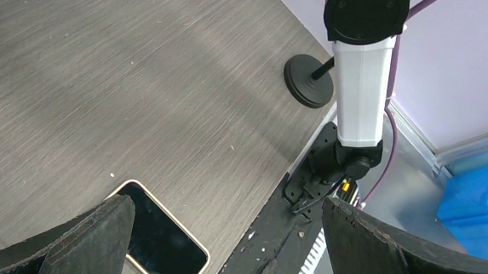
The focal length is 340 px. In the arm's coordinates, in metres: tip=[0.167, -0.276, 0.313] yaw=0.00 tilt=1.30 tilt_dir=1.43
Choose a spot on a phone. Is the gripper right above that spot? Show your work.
Phone: pixel (163, 251)
Where the gripper would land: (115, 263)
Gap right in the picture ≈ 0.055 m
Gap up in the picture ≈ 0.016 m
Picture right, in the arm's axes = (cos(yaw), sin(yaw)) = (cos(0.00), sin(0.00)) = (1.000, 0.000)
Picture up, in the arm's axes = (-sin(yaw), cos(yaw)) = (0.000, 1.000)
Move = gap right × picture right + gap up × picture up = 0.055 × (1.000, 0.000) + 0.016 × (0.000, 1.000) = (0.055, 0.016) m
Goal = tip + move = (0.167, -0.276) + (0.055, 0.016) = (0.222, -0.260) m
Length of the move = √(0.055² + 0.016²) = 0.057 m
Lined up (within 0.02 m)? 0.057 ≥ 0.02, so no
